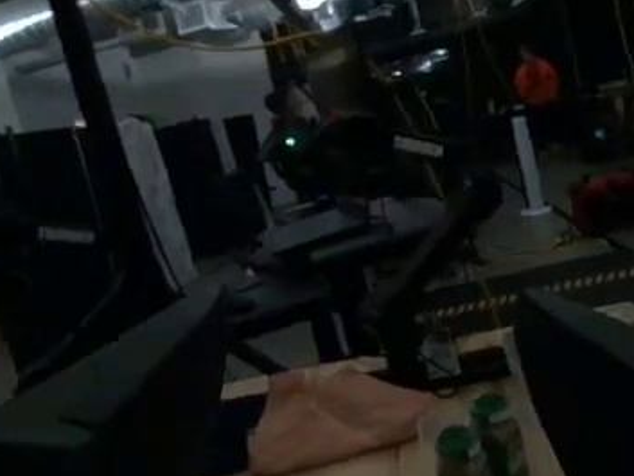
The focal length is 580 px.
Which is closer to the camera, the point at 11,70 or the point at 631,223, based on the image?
the point at 631,223

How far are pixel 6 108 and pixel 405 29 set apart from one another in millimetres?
3718

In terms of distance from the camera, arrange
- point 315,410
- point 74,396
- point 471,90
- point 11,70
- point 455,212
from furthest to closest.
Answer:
1. point 471,90
2. point 11,70
3. point 455,212
4. point 315,410
5. point 74,396

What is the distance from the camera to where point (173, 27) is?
17.550ft

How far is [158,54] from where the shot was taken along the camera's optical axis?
5398 mm

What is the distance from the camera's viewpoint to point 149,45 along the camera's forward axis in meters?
5.386

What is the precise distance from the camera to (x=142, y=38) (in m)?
5.302

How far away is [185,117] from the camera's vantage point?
5.468 meters

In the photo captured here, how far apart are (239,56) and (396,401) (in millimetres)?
5072

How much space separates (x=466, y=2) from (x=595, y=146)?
72.45 inches

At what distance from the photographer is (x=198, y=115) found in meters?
5.460

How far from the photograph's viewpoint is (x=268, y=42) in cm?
550.6

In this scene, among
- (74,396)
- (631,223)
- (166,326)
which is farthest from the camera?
(631,223)

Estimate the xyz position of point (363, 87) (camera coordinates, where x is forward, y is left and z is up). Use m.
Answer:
(1.363, -0.111, 0.357)

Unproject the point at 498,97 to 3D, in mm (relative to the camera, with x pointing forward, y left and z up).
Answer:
(5576, -1762, 1363)

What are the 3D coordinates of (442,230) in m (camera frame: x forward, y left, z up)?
(0.936, -0.202, 0.012)

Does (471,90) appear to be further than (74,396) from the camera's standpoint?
Yes

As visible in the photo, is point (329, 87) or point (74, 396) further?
point (329, 87)

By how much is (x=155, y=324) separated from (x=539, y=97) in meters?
5.844

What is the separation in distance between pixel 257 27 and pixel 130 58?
1.238 metres

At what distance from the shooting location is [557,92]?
5.429 metres

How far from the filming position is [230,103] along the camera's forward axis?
5.473 m

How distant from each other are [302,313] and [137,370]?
4.239 ft
